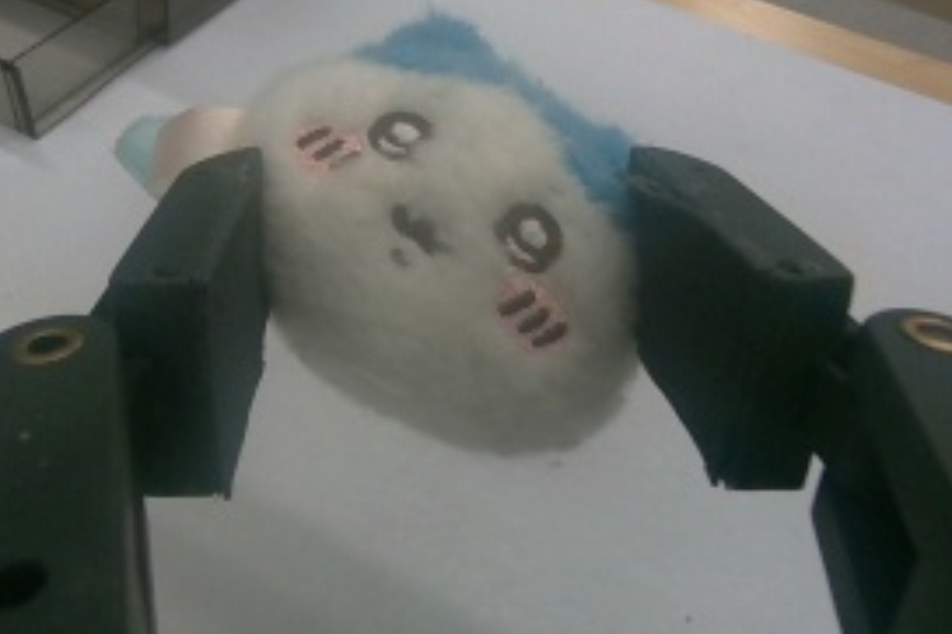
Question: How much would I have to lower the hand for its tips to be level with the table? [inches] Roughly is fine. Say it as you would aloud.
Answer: Four inches.

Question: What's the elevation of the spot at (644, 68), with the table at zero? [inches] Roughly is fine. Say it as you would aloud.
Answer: Zero inches.

